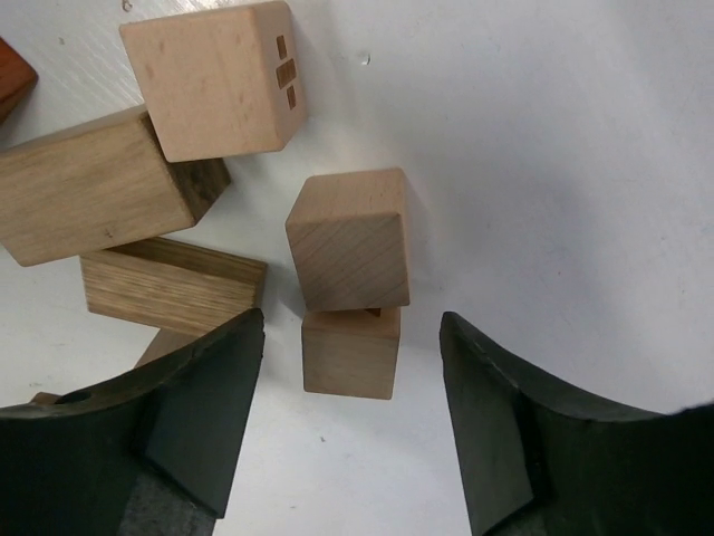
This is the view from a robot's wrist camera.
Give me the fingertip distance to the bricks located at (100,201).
about 3.2 inches
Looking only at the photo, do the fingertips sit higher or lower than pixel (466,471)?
higher
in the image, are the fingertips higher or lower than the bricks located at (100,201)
lower
